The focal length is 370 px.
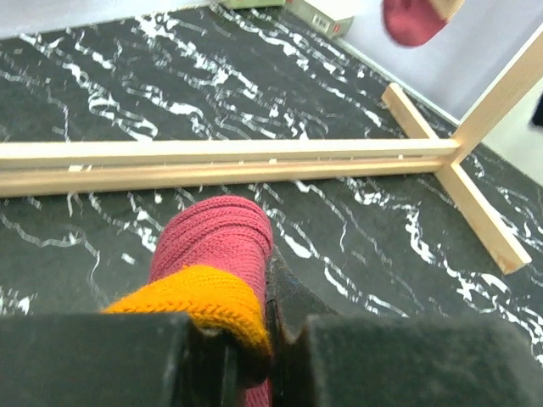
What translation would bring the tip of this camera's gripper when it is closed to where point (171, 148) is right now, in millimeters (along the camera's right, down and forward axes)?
(-69, -61, 127)

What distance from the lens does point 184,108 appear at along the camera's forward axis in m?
0.379

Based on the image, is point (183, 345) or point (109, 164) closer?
point (183, 345)

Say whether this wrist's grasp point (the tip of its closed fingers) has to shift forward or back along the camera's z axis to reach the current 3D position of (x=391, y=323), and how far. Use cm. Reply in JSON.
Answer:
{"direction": "back", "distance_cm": 11.6}

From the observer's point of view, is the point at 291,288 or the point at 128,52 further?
the point at 128,52

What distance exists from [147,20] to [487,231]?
1.539 ft

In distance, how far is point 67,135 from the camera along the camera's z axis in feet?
1.027

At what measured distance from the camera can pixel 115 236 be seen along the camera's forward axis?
26.6cm

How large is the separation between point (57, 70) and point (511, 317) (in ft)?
1.606

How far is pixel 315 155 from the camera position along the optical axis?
32.9 cm

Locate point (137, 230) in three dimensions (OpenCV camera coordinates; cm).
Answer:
(-10.1, 2.0, 27.5)

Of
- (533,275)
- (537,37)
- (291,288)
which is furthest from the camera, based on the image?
(533,275)

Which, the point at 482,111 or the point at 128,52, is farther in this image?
the point at 128,52

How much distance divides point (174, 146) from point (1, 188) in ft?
0.405

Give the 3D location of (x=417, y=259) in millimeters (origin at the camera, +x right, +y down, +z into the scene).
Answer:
(134, 51, 338)

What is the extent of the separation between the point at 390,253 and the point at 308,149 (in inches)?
4.71

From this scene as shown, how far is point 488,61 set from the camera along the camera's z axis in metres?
0.516

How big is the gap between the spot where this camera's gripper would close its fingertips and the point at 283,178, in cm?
20.1

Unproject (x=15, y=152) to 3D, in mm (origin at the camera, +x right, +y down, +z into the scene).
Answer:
(-168, -34, 235)

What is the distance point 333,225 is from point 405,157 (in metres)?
0.124

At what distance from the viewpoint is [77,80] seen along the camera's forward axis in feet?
1.182

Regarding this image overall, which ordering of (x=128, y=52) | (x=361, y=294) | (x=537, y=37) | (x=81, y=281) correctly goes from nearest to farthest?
(x=81, y=281) < (x=361, y=294) < (x=537, y=37) < (x=128, y=52)

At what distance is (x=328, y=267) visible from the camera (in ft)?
0.998

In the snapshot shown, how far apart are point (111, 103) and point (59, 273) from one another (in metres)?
0.185

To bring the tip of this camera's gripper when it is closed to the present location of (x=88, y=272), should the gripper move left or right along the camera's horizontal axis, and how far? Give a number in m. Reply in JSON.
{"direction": "left", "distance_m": 0.118}

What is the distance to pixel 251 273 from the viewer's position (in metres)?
0.104

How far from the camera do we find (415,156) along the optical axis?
1.297 ft
